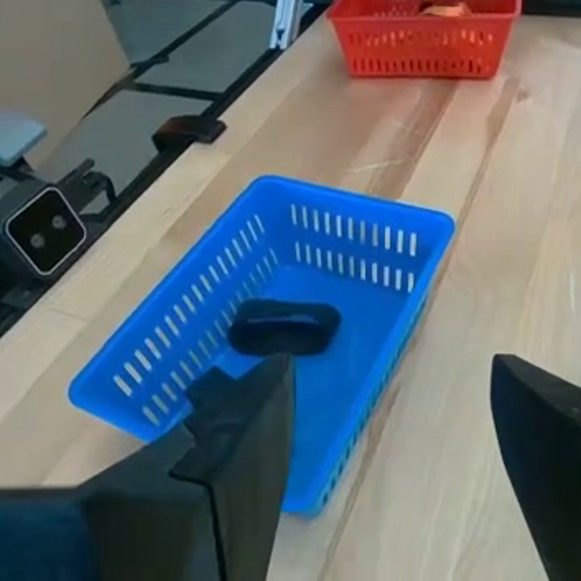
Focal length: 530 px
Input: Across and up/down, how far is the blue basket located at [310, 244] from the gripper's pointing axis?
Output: Aligning the claw with the blue basket located at [310, 244] in the gripper's own frame takes 0.029 m left and 0.030 m down.
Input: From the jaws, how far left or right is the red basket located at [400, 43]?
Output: 0.037 m right to line up with the red basket located at [400, 43].
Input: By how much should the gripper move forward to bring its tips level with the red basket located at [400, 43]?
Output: Approximately 0.377 m.
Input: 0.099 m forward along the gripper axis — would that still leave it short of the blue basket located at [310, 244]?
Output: yes
